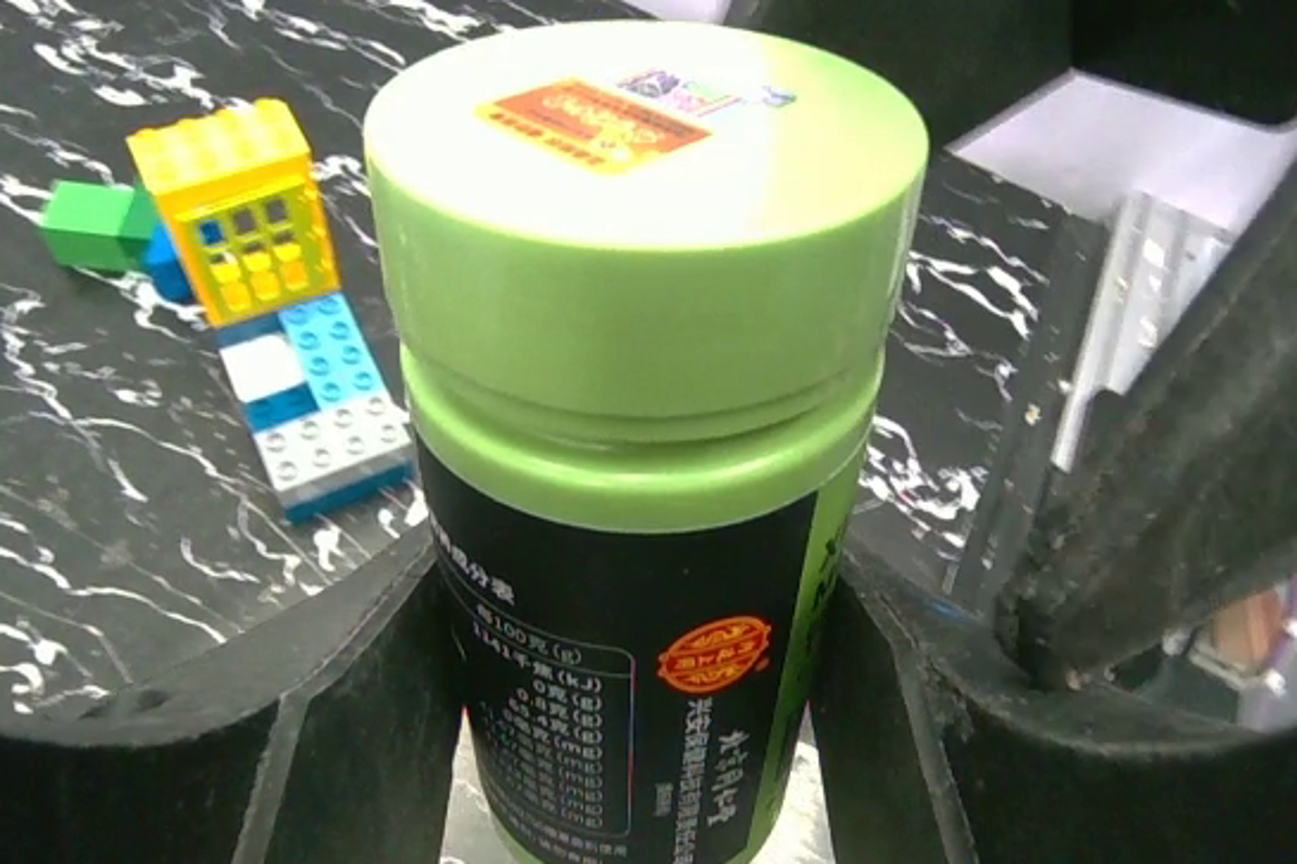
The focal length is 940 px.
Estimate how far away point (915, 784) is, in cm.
8.3
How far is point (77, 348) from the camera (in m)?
0.479
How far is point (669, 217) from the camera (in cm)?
6.6
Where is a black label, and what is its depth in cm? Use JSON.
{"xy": [622, 653], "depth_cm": 9.2}
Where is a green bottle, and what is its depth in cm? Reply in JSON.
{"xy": [648, 220], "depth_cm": 6.6}
